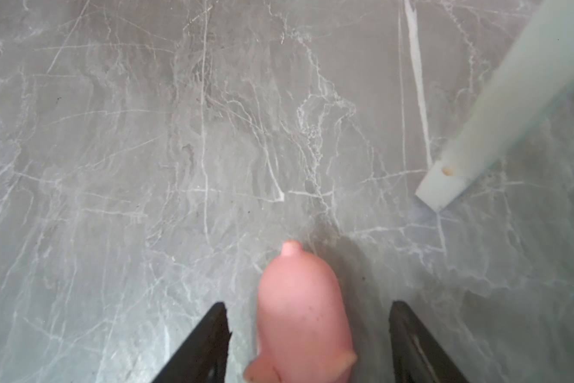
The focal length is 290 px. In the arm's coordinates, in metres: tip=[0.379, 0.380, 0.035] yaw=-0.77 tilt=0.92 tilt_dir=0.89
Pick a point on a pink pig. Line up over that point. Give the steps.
Pink pig: at (304, 330)
Going straight down, the gripper lands at: (311, 318)
Gap right in the picture ≈ -0.001 m
Gap up in the picture ≈ -0.003 m
Picture right, in the arm's axes = (cos(yaw), sin(yaw)) = (cos(-0.77), sin(-0.77)) = (0.718, -0.696)
Picture up, in the arm's axes = (-sin(yaw), cos(yaw)) = (0.696, 0.718)
Move = gap right × picture right + gap up × picture up = -0.001 × (0.718, -0.696) + (-0.003) × (0.696, 0.718) = (-0.003, -0.001) m
Goal = tip + move = (0.379, 0.380) + (-0.003, -0.001) = (0.376, 0.379) m
Length of the move = √((-0.003)² + (-0.001)²) = 0.003 m
Lined up to begin with (within 0.02 m)? 0.003 < 0.02, so yes
